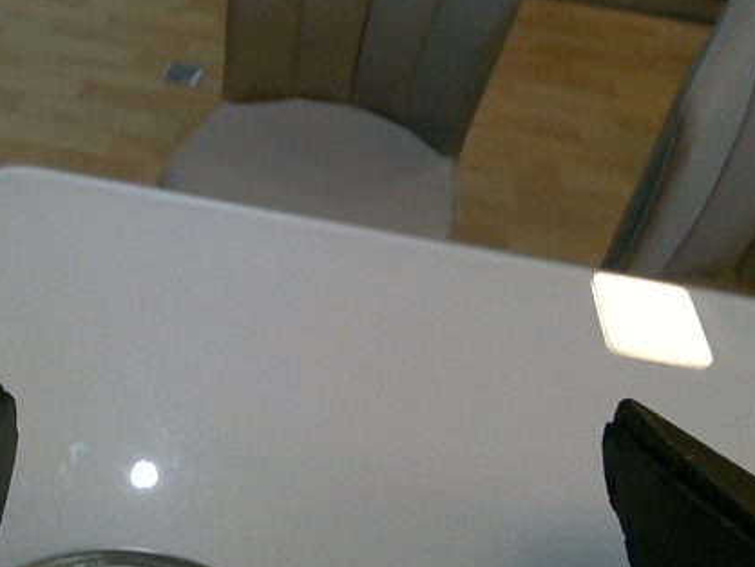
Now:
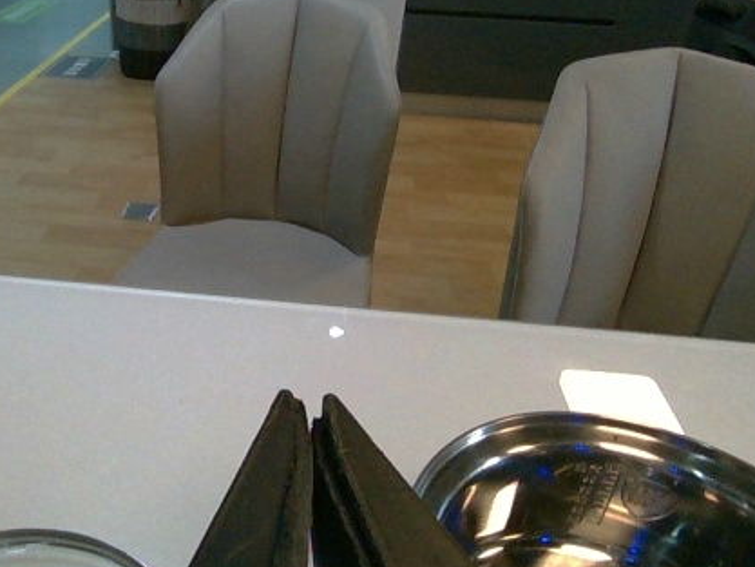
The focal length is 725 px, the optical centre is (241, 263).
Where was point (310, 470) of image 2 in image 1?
on the gripper
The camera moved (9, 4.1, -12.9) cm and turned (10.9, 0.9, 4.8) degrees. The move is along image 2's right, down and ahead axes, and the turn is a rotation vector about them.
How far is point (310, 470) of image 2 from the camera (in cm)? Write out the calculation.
In image 1: it moves with the camera, so can't triangulate
Estimated depth ~ 8.4 cm
